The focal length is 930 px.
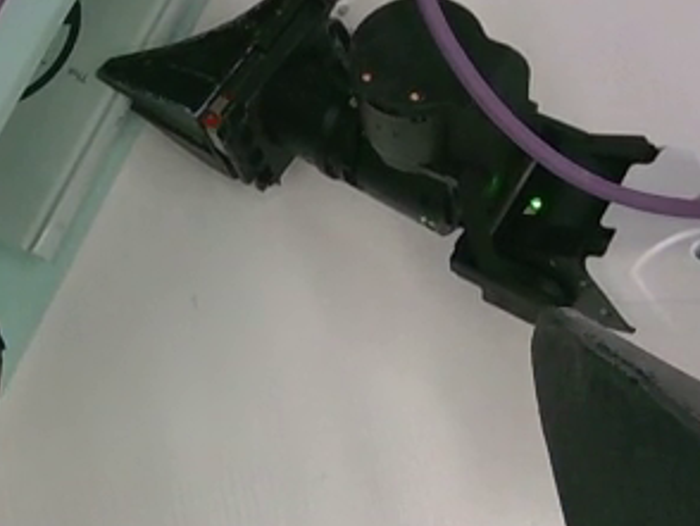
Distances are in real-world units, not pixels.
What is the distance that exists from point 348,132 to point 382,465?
186 millimetres

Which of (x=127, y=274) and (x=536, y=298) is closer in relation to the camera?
(x=536, y=298)

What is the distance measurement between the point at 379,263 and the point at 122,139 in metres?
0.168

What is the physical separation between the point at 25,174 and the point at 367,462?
0.253 meters

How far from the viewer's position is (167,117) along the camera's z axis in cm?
49.9

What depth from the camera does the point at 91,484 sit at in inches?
19.61

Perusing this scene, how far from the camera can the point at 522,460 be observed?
0.525 meters

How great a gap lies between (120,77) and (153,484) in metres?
0.224

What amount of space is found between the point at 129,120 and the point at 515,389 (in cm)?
27.2

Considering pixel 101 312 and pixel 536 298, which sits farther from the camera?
pixel 101 312

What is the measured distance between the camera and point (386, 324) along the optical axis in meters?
0.536

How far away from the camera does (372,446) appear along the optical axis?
51.9 centimetres

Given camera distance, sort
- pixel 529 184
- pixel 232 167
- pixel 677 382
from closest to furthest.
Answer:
pixel 677 382, pixel 529 184, pixel 232 167

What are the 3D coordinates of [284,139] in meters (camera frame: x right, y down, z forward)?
(-0.034, -0.064, 0.475)

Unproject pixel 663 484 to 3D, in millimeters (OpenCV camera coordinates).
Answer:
(33, 24, 105)

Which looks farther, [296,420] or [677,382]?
[296,420]

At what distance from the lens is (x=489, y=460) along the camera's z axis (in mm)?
523

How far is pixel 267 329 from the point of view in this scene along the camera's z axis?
20.83 inches

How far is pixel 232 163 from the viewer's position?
498 millimetres

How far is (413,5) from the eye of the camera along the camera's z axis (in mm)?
386

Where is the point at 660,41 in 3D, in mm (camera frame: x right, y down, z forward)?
(195, -140, 601)

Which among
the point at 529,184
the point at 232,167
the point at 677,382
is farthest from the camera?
the point at 232,167

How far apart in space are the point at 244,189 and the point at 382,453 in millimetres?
170
